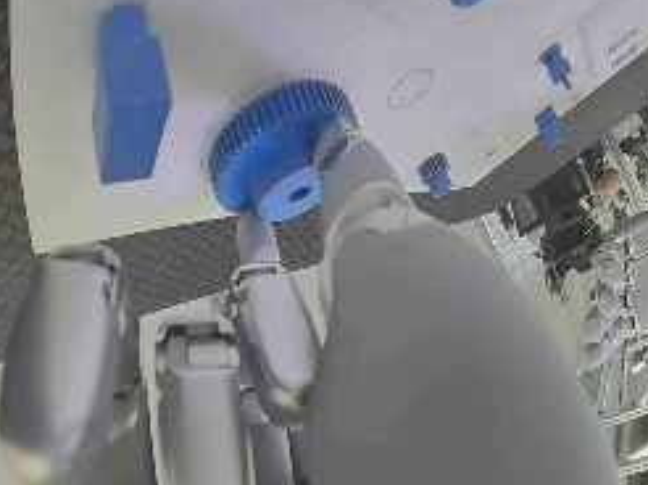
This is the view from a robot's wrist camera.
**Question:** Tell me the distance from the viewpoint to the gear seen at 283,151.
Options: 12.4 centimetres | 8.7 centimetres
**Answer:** 12.4 centimetres

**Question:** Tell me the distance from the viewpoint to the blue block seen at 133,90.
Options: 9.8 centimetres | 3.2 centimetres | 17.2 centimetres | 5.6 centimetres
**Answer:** 5.6 centimetres

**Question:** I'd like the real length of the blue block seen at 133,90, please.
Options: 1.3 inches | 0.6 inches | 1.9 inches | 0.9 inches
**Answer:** 1.3 inches

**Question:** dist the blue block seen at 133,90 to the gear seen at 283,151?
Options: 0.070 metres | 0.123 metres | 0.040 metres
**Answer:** 0.070 metres

